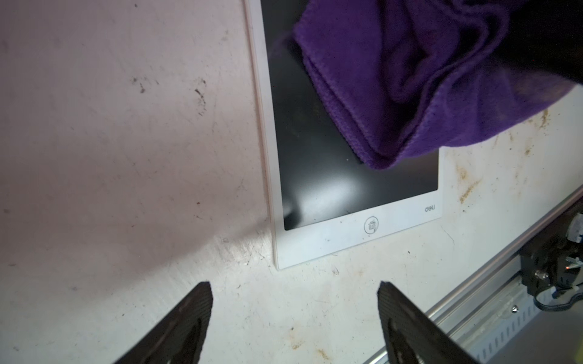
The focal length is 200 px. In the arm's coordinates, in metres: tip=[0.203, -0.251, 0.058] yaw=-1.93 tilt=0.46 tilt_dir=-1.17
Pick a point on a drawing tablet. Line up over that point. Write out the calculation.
Drawing tablet: at (315, 189)
Where the gripper would land: (268, 247)
Gap right in the picture ≈ 0.033 m
Gap up in the picture ≈ 0.037 m
Picture right, in the arm's axes = (cos(yaw), sin(yaw)) = (cos(-1.93), sin(-1.93)) = (-0.352, -0.936)
Picture up, in the arm's axes = (-sin(yaw), cos(yaw)) = (0.936, -0.352)
Move = gap right × picture right + gap up × picture up = 0.033 × (-0.352, -0.936) + 0.037 × (0.936, -0.352) = (0.023, -0.044) m
New position = tip + move = (0.203, -0.251) + (0.023, -0.044) = (0.226, -0.295) m
Length of the move = √(0.023² + (-0.044)²) = 0.050 m
Lined up before moving (within 0.02 m)? 0.050 ≥ 0.02, so no
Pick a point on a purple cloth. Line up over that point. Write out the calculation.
Purple cloth: at (410, 79)
Where the gripper would land: (268, 247)
Gap right in the picture ≈ 0.093 m
Gap up in the picture ≈ 0.104 m
Picture right, in the arm's axes = (cos(yaw), sin(yaw)) = (cos(-1.93), sin(-1.93)) = (-0.352, -0.936)
Picture up, in the arm's axes = (-sin(yaw), cos(yaw)) = (0.936, -0.352)
Move = gap right × picture right + gap up × picture up = 0.093 × (-0.352, -0.936) + 0.104 × (0.936, -0.352) = (0.065, -0.124) m
New position = tip + move = (0.203, -0.251) + (0.065, -0.124) = (0.268, -0.375) m
Length of the move = √(0.065² + (-0.124)²) = 0.140 m
Lined up before moving (within 0.02 m)? 0.140 ≥ 0.02, so no
